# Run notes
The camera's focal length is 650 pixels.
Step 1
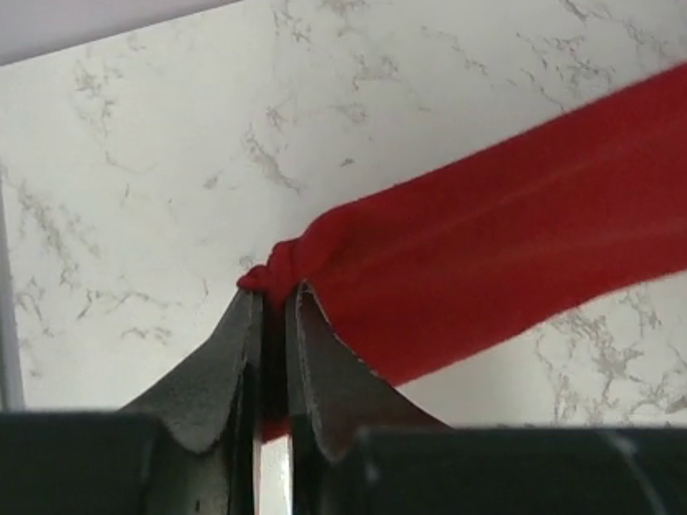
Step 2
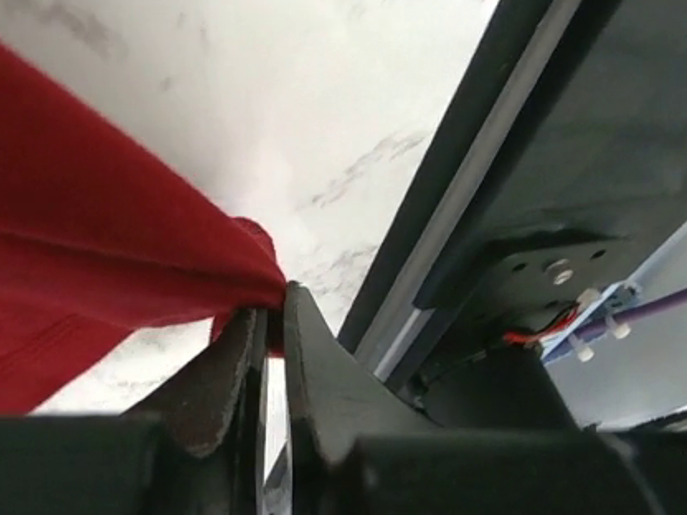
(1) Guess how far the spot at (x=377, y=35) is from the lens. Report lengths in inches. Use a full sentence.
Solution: From the lens, the spot at (x=377, y=35) is about 6.2 inches away.
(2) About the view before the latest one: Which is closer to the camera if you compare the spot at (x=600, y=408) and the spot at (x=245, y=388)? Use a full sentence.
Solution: The spot at (x=600, y=408) and the spot at (x=245, y=388) differ in depth, and the closer of them is the spot at (x=245, y=388).
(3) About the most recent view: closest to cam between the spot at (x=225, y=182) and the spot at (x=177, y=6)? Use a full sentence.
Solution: From the camera's viewpoint, the closer of the spot at (x=225, y=182) and the spot at (x=177, y=6) is the spot at (x=177, y=6).
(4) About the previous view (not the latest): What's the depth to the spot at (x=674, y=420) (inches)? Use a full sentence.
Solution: The distance from the camera to the spot at (x=674, y=420) comes out to 18.7 inches.
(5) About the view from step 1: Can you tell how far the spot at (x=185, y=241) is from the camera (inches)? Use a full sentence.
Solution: Looking through the camera, the spot at (x=185, y=241) is about 20.1 inches away.
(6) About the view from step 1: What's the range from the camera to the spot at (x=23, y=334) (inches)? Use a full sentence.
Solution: The picture puts the spot at (x=23, y=334) at a depth of 19.6 inches.
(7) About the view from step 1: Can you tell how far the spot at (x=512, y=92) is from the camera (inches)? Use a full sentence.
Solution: The spot at (x=512, y=92) has a depth from the camera of 20.8 inches.
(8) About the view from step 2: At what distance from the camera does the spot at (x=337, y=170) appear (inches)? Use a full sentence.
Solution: Looking through the camera, the spot at (x=337, y=170) is about 7.7 inches away.
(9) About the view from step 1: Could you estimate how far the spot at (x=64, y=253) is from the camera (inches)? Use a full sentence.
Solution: By my estimate, the spot at (x=64, y=253) is 20.0 inches from the camera.
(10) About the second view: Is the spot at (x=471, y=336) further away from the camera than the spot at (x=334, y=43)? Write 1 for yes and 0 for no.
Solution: 1
